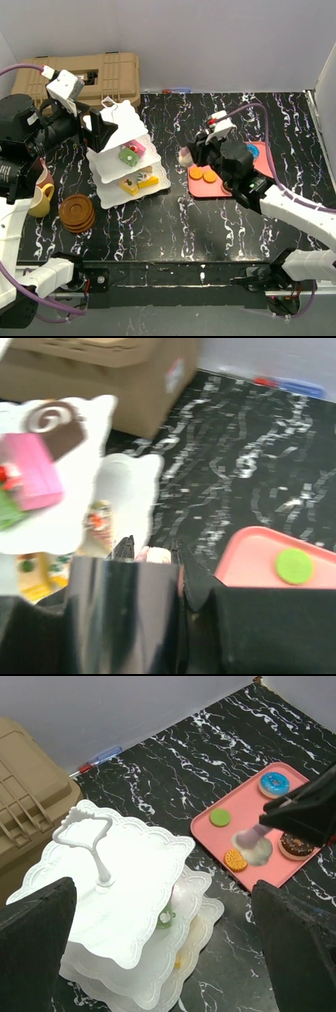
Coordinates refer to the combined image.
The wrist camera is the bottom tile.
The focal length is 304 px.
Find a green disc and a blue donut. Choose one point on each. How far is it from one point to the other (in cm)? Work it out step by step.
Green disc: at (220, 817), depth ≈ 65.3 cm
Blue donut: at (275, 783), depth ≈ 67.9 cm
Difference across the image ≈ 15.1 cm
Depth difference = 67.9 − 65.3 = 2.6 cm
Total distance = √(difference across the image² + depth difference²) = √(15.1² + 2.6²) = 15.3 cm
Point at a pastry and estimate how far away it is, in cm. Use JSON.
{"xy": [254, 841], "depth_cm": 43.7}
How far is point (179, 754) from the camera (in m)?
0.758
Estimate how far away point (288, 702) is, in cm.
86.2
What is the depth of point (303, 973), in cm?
9.2
